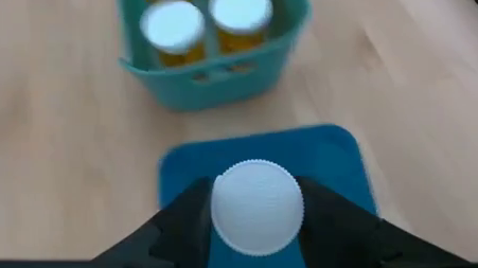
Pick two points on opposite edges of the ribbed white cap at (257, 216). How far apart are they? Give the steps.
Physical size ≈ 2.6 cm
Edges: (257, 159), (257, 255)
Size in pixels = 255 − 159 = 96 px
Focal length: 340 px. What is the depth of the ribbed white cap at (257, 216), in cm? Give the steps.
Distance from the camera = focal length × physical size ÷ size in pixels = 340 × 2.6 ÷ 96 = 9.2 cm
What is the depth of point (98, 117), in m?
0.312
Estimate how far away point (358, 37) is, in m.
0.322
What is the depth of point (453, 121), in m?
0.279
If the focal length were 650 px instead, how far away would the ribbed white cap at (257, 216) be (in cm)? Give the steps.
Distance from the camera = focal length × physical size ÷ size in pixels = 650 × 2.6 ÷ 96 = 17.6 cm
